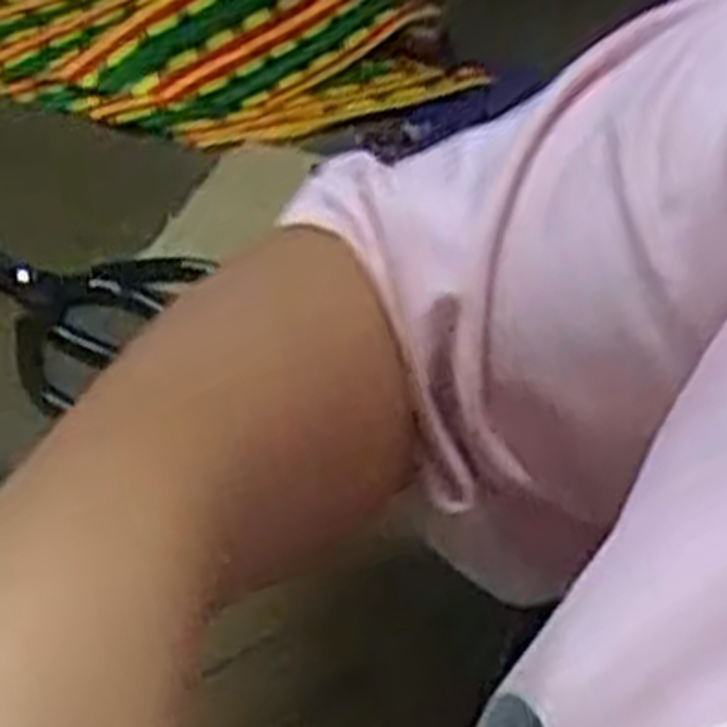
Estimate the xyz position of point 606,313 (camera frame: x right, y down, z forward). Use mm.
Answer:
(54, -11, 312)

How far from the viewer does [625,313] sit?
31.0cm

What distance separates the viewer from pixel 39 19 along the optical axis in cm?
86.9

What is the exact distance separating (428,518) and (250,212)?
1.314 feet

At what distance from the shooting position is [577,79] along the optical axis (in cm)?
33.0

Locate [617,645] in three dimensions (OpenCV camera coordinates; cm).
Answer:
(5.0, 5.6, 26.8)

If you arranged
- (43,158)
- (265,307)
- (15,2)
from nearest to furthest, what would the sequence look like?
(265,307)
(43,158)
(15,2)

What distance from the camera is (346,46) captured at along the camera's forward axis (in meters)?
0.861

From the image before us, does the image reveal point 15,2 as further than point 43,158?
Yes

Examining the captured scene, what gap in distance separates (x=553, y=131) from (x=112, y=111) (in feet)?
1.635

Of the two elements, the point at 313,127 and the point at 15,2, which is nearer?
the point at 313,127

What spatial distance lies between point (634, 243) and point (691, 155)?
21 millimetres

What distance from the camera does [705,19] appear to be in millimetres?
316

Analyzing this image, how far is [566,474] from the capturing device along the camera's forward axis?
1.226ft

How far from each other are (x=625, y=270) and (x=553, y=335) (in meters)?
0.022

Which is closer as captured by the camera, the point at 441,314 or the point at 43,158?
the point at 441,314

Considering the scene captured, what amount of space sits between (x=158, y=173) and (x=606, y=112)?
49.5 centimetres

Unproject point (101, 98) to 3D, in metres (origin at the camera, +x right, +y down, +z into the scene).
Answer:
(-0.154, -0.154, 0.793)

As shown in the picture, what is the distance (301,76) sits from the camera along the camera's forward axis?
2.695ft

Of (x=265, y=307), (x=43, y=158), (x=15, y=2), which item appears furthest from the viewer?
(x=15, y=2)

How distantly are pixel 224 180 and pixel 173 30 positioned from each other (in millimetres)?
133

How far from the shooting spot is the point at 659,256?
30.6 centimetres

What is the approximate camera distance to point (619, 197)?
0.312 m
